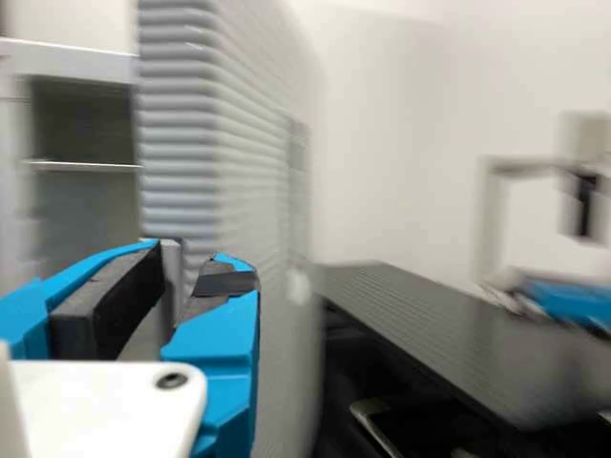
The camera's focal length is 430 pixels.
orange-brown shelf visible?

No

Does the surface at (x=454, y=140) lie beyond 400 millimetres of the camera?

Yes

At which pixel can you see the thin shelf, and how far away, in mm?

(x=86, y=167), 416 millimetres

